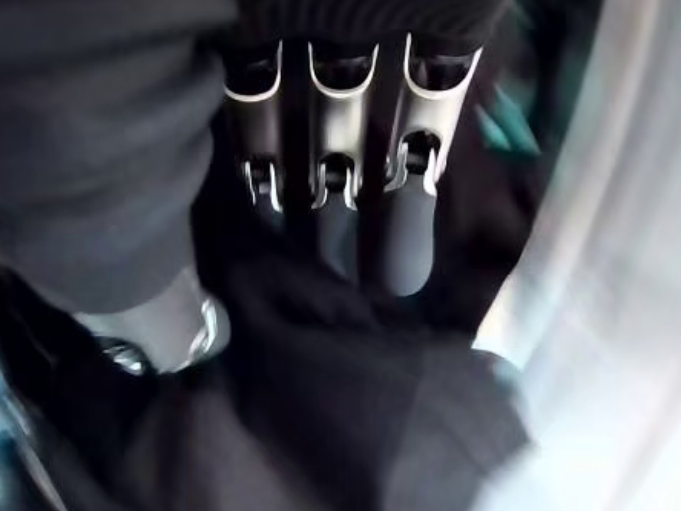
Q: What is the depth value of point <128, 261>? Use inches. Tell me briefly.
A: The range from the camera to point <128, 261> is 2.7 inches.
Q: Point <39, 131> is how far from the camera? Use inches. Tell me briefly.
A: Point <39, 131> sits 2.4 inches from the camera.
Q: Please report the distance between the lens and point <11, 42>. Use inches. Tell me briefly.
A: Along the camera's viewing axis, point <11, 42> is 2.1 inches out.
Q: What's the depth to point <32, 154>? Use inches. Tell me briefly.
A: Measured from the camera, point <32, 154> is 2.5 inches away.
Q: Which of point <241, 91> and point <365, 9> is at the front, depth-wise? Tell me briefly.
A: Checking point <241, 91> against point <365, 9>, the one with less depth is point <365, 9>.
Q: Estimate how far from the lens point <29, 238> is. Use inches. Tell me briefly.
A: Point <29, 238> is at a depth of 2.9 inches.
